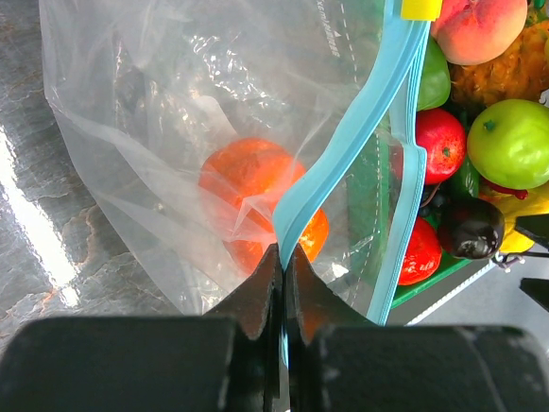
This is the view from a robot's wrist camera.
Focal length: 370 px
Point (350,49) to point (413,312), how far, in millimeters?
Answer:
About 369 millimeters apart.
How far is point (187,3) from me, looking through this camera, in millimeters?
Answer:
Approximately 263 millimeters.
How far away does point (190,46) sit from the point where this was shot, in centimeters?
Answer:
About 27.2 centimeters.
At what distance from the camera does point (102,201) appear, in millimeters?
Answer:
The camera is 272 millimeters from point (102,201).
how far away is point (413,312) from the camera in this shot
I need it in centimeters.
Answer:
Roughly 51.2 centimeters.
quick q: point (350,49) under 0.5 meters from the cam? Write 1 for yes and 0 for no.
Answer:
1
